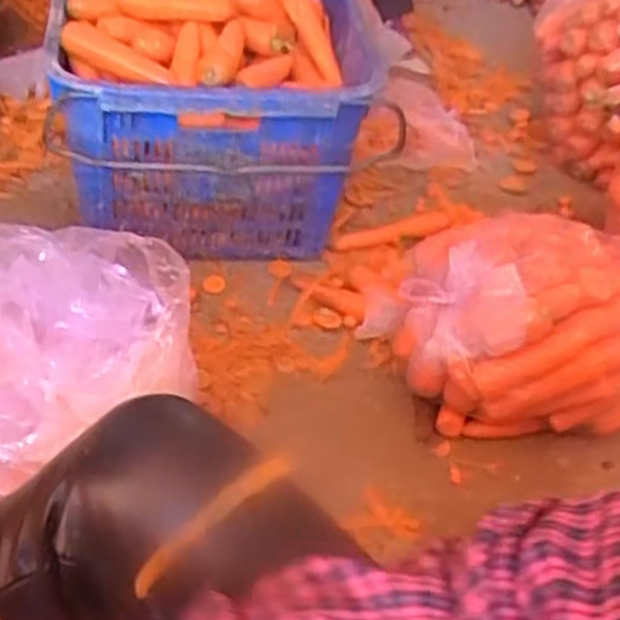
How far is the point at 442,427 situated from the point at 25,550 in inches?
24.37

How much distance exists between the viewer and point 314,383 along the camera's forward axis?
1.10 m

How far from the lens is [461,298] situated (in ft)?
3.27

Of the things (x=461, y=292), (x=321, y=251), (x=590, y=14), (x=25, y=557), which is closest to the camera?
(x=25, y=557)

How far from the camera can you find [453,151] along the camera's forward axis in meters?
1.55

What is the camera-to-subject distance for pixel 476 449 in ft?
3.44

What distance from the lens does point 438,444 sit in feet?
3.41

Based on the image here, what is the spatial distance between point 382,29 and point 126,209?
2.310 feet

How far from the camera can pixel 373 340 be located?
3.737 ft

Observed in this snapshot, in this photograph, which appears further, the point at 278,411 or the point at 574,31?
the point at 574,31

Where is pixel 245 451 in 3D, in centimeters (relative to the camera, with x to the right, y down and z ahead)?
(-4.0, 8.7, 51.9)

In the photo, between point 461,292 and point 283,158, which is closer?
point 461,292

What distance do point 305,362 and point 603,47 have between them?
76.4 cm

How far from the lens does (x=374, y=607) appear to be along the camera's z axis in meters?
0.35

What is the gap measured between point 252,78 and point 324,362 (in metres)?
0.39

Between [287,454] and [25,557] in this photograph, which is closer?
[25,557]

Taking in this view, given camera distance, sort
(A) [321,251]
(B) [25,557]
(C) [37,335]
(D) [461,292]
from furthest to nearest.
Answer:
1. (A) [321,251]
2. (D) [461,292]
3. (C) [37,335]
4. (B) [25,557]

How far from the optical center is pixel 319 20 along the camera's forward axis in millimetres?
1350

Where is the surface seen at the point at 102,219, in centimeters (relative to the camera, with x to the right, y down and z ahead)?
(-29.1, -12.6, 119.2)

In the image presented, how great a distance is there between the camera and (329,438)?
1.05m

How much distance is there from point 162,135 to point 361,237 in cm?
34.9

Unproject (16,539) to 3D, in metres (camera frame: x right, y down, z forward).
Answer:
(-0.192, 0.151, 0.540)

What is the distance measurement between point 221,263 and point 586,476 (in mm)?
555
